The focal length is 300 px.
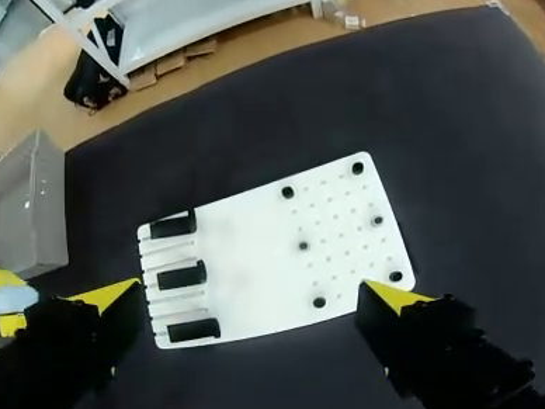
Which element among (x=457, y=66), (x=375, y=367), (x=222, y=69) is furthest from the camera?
(x=222, y=69)

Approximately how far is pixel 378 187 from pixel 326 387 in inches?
8.68

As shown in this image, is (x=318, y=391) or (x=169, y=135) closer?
(x=318, y=391)

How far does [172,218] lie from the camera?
328mm

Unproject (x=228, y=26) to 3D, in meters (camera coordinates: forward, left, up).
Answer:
(1.302, 0.219, 0.903)

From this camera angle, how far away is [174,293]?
0.32 m

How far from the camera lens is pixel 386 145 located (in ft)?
1.05

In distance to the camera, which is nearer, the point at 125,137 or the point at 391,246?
the point at 391,246

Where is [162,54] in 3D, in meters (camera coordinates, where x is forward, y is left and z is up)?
(1.356, 0.583, 0.793)

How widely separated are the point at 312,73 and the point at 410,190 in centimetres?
19.8

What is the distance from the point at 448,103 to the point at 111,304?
1.292 ft

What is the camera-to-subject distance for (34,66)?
6.549ft

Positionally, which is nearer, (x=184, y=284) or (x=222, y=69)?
(x=184, y=284)

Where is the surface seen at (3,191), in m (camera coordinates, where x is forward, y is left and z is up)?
(0.454, 0.590, 0.013)

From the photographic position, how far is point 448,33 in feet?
1.11

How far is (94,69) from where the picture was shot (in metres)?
1.37

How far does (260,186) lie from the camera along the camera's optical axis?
0.34 metres

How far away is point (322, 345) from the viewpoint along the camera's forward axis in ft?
0.92

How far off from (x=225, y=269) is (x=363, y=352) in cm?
17.3

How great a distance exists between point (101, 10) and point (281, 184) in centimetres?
130.7

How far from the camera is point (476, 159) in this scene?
29.0cm

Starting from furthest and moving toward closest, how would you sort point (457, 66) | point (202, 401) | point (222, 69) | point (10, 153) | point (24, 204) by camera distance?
point (222, 69) → point (24, 204) → point (10, 153) → point (457, 66) → point (202, 401)

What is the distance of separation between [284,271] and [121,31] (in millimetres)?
1901
